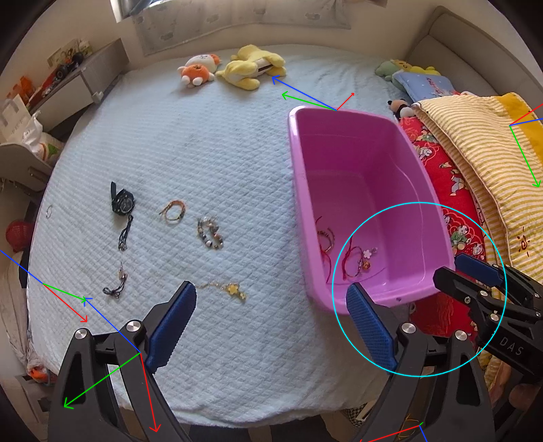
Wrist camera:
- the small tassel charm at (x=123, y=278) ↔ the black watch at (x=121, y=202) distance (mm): 185
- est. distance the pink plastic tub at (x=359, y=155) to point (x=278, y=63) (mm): 523
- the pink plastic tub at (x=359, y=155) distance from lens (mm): 450
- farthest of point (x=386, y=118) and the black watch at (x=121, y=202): black watch at (x=121, y=202)
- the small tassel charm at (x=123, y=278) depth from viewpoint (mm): 386
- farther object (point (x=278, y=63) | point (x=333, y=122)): point (x=278, y=63)
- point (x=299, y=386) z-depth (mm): 324
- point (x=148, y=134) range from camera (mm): 544
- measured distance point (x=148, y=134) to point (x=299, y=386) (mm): 802
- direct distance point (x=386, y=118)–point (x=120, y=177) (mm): 707
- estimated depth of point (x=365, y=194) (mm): 489
